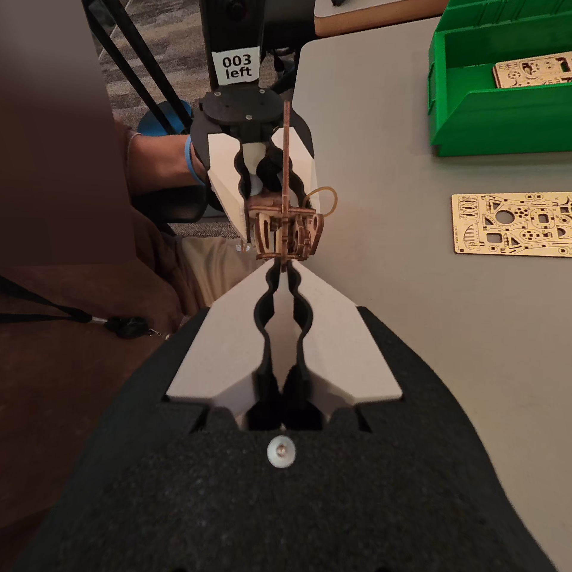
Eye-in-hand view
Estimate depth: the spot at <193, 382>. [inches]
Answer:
2.7in.
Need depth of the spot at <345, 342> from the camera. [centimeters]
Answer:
8.0cm.
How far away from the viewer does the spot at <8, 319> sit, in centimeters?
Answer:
19.3cm.
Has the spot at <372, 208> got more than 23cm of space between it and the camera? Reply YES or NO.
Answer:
YES.
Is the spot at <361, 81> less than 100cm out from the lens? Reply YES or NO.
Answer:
YES.
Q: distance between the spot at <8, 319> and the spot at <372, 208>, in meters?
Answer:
0.417m.
